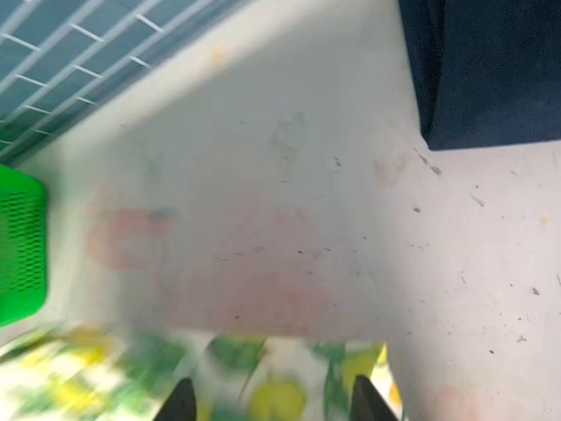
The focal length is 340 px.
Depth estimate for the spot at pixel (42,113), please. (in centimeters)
The depth is 50.7 centimeters.
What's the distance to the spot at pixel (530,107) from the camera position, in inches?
The depth is 8.8 inches.
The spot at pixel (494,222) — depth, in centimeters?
26.3 centimeters, roughly.
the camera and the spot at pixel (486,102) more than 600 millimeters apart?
no
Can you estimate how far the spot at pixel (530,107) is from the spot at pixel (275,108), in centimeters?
approx 21.6 centimeters
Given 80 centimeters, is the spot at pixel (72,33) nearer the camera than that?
yes
